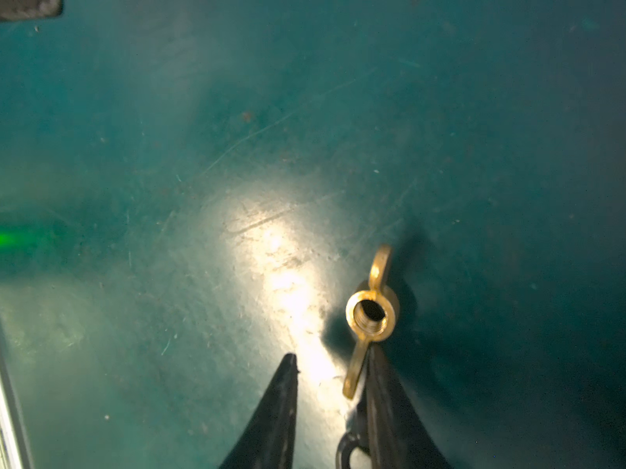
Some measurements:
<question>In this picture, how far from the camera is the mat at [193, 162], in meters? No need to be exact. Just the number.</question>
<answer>0.13</answer>
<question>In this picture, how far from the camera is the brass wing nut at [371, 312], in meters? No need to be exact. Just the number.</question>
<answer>0.10</answer>
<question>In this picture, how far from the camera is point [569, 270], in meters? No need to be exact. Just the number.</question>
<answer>0.08</answer>
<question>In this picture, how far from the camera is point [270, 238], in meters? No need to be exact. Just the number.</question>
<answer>0.12</answer>
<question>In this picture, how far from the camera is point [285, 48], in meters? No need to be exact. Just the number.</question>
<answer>0.11</answer>
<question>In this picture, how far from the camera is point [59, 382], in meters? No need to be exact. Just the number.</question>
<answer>0.18</answer>
